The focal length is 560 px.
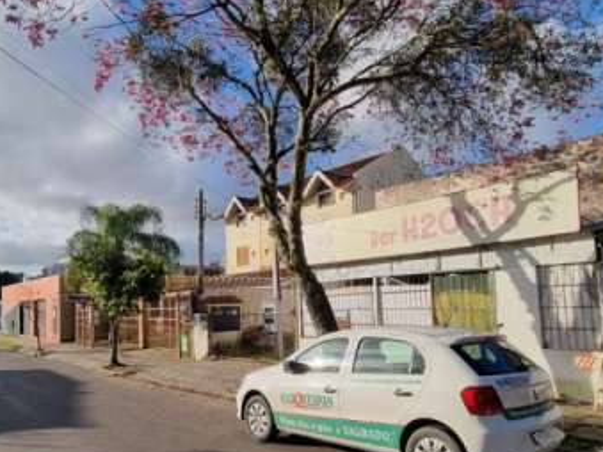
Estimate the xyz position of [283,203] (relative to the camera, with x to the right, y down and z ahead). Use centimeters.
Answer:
(-38, -40, 1105)

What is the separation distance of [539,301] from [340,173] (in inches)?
796

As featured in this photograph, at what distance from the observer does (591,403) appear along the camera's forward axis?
30.1ft

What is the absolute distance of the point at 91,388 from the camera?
41.7 ft

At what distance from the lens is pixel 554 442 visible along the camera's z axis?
212 inches

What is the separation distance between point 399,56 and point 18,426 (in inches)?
357

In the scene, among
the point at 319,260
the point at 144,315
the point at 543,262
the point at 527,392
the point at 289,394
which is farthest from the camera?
the point at 144,315

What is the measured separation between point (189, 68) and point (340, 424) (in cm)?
782

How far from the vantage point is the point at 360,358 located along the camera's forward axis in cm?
609

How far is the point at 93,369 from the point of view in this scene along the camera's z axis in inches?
699

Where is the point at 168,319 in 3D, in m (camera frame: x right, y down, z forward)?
(-5.97, 4.20, 24.23)

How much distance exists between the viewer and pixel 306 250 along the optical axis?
14370 mm

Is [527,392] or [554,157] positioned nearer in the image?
[527,392]

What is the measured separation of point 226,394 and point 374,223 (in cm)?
494

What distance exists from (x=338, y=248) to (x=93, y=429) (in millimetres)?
7356

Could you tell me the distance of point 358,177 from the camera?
29.0 m

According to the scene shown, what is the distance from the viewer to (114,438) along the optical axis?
7.26 metres

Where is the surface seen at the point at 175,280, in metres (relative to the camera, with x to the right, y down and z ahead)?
(-6.34, 2.76, 27.36)

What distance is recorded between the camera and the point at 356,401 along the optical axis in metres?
5.89

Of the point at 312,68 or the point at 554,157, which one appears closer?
the point at 312,68

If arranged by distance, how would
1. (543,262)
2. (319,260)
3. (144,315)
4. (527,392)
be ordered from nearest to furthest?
(527,392) < (543,262) < (319,260) < (144,315)

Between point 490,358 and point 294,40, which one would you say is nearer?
point 490,358

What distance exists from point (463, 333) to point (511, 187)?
519 centimetres
